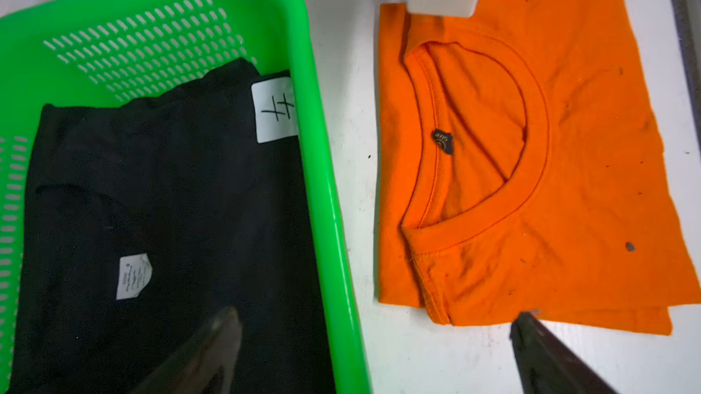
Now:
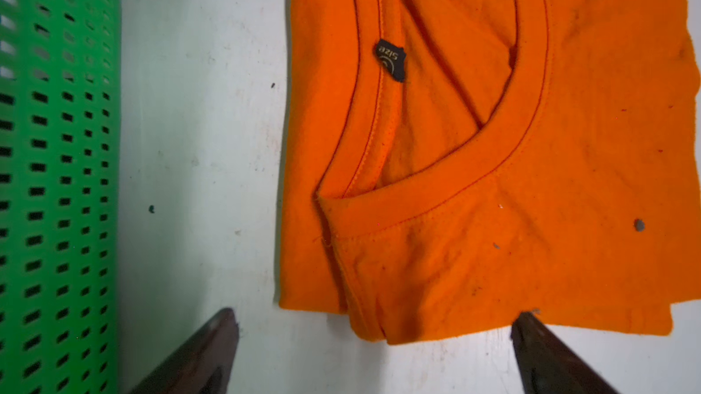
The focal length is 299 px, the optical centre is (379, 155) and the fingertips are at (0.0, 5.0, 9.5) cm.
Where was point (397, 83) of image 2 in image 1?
[448, 155]
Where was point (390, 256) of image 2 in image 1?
[451, 266]
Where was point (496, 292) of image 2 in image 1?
[526, 293]
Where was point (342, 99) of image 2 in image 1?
[413, 166]
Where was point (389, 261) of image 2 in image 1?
[450, 270]
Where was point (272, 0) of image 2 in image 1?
[368, 106]
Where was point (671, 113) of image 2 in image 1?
[644, 167]
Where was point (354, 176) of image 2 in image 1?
[424, 215]
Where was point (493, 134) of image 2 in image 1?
[514, 185]
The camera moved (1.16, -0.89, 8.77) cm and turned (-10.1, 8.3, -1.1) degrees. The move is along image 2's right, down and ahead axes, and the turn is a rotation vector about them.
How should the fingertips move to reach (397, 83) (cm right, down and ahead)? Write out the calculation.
Same point in image 1: (448, 155)
Lens distortion: small, but non-square pixels can throw off triangulation
Depth by eye ≈ 14.6 cm
Right of the camera ≈ 0.9 cm
Down from the camera ≈ -3.3 cm
From the fingertips = (right, down, depth) - fingertips = (0.9, -3.3, 14.6) - (0.0, 5.0, 9.5) = (0.9, -8.3, 5.1) cm
Between the fingers? no
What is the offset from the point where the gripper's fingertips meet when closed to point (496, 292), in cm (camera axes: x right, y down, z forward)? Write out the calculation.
Same point in image 1: (526, 293)
Lens distortion: small
Corrected for the turn = (526, 293) rotated by (10.1, -8.3, 1.1) degrees = (467, 230)
Disparity in y = 230 - 292 = -62 px
Pixels from centre = 230 - 155 = 75 px
Depth = (focal length · move down - pixels from centre · move ahead) / disparity = (299 · (-0.89) - 75 · 8.77) / (-62) = (-266.11 - 657.75) / (-62) = -923.86 / (-62) = 14.9 cm
Right of the camera ≈ 5.8 cm
Down from the camera ≈ 6.4 cm
From the fingertips = (right, down, depth) - fingertips = (5.8, 6.4, 14.9) - (0.0, 5.0, 9.5) = (5.8, 1.4, 5.4) cm
Between the fingers? no
